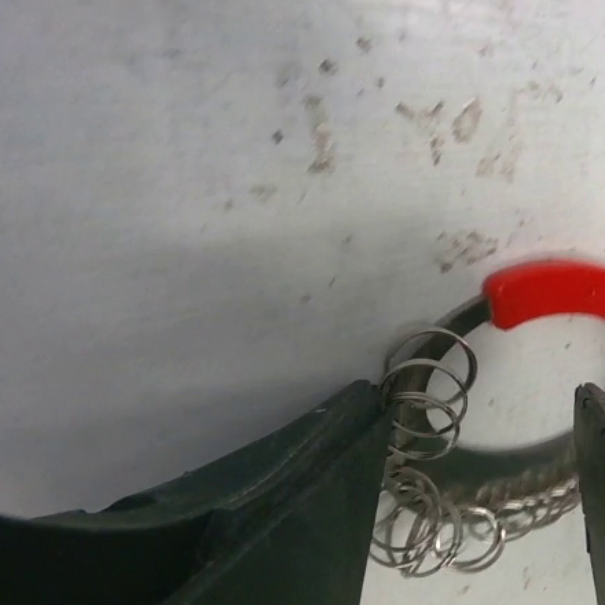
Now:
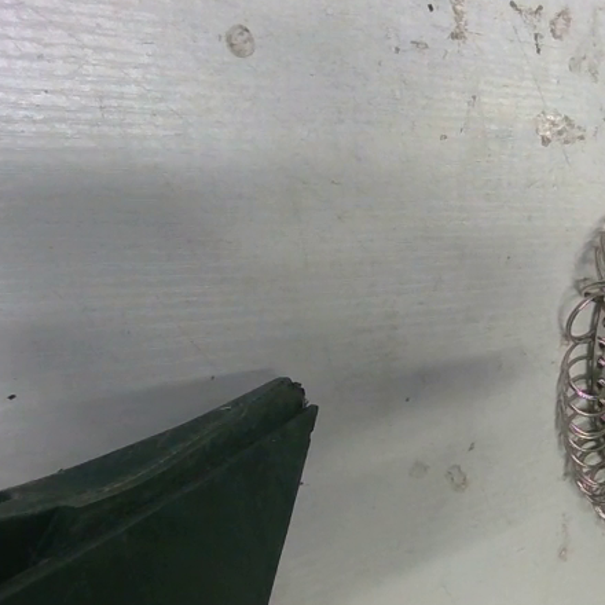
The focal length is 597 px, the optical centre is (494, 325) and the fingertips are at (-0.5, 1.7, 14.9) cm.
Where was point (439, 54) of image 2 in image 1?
[294, 196]
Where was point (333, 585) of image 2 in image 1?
out of view
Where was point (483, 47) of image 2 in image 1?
[358, 174]
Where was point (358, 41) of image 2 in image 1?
[165, 207]
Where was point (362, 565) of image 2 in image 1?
out of view
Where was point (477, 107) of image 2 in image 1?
[352, 251]
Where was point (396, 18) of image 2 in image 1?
[225, 162]
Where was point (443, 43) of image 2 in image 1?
[299, 181]
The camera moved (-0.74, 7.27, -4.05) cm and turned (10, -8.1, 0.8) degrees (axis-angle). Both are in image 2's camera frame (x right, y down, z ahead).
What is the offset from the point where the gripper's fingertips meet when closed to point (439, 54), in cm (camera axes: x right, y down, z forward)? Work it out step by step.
In image 1: (294, 196)
Lens distortion: small
With the camera's turn undone = (294, 196) rotated by (-10, 8.1, -0.8) degrees = (387, 307)
Disparity in y = 307 − 54 = 253 px
Pixels from centre = 307 − 325 = -18 px
Depth = (focal length × move down − pixels from centre × move ahead) ÷ disparity = (597 × 7.27 − (-18) × (-4.05)) ÷ 253 = (4340.19 − 72.9) ÷ 253 = 4267.29 ÷ 253 = 16.9 cm
Right of the camera = (x − centre x) × depth ÷ focal length = (439 − 494) × 16.9 ÷ 597 = -1.6 cm
Down from the camera = (y − centre y) × depth ÷ focal length = (54 − 325) × 16.9 ÷ 597 = -7.7 cm
Offset = (right, down, depth) − fingertips = (-1.6, -7.7, 16.9) − (-0.5, 1.7, 14.9) = (-1.1, -9.4, 2.0) cm
Would closing now pinch that exact spot? no
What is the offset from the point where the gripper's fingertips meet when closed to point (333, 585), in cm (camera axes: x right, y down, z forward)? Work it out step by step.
In image 1: out of view, so can't triangulate
Depth ≈ 18.6 cm
Right of the camera = (x − centre x) × depth ÷ focal length = (333 − 494) × 18.6 ÷ 597 = -5.0 cm
Down from the camera = (y − centre y) × depth ÷ focal length = (585 − 325) × 18.6 ÷ 597 = 8.1 cm
Offset = (right, down, depth) − fingertips = (-5.0, 8.1, 18.6) − (-0.5, 1.7, 14.9) = (-4.5, 6.4, 3.7) cm
Would closing now pinch that exact spot? no
